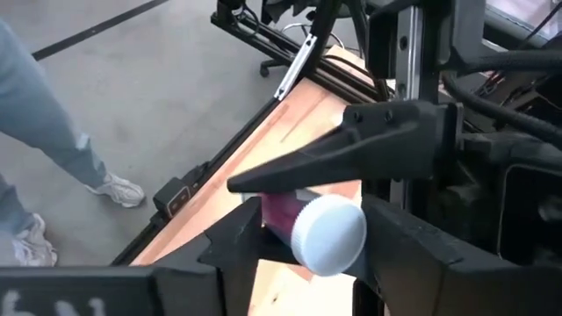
What's the spacing between the jaw tips and the white cap, in cm?
2 centimetres.

